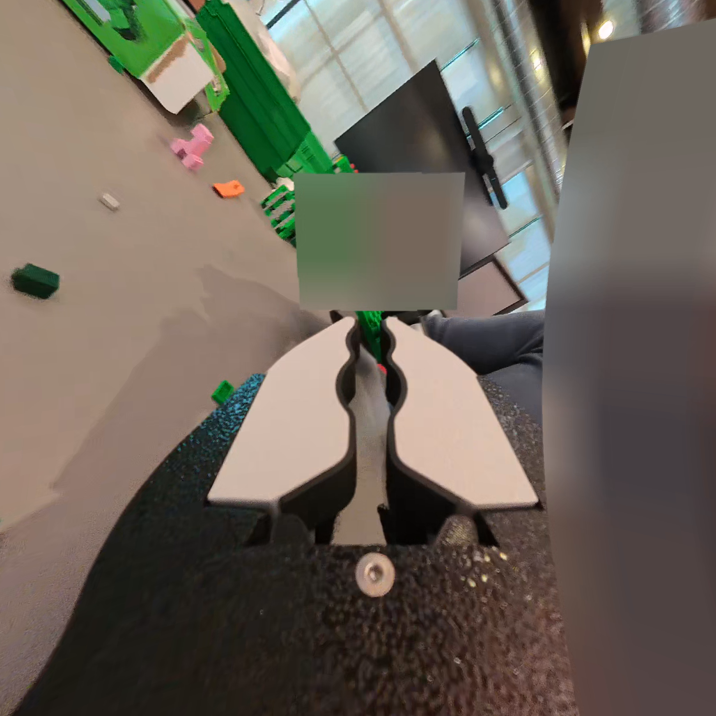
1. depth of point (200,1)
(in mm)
697 mm.
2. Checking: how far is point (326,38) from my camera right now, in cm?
327.9 cm.
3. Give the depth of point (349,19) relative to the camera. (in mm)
3215 mm.
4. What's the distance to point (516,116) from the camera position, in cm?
373.4 cm.
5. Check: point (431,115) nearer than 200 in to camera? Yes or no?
Yes.
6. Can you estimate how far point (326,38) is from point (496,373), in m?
4.431 m.
